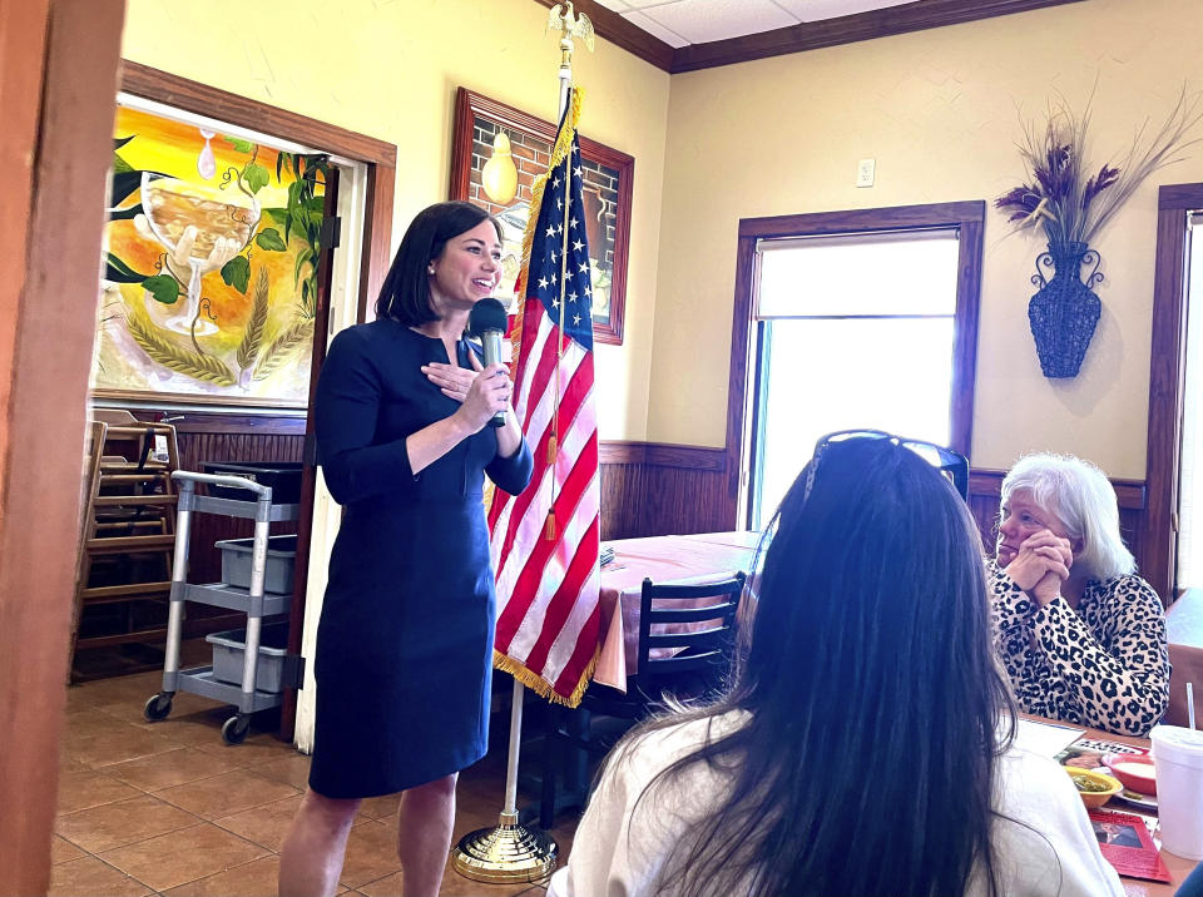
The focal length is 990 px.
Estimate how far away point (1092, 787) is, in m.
1.345
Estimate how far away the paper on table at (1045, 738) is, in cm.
159.9
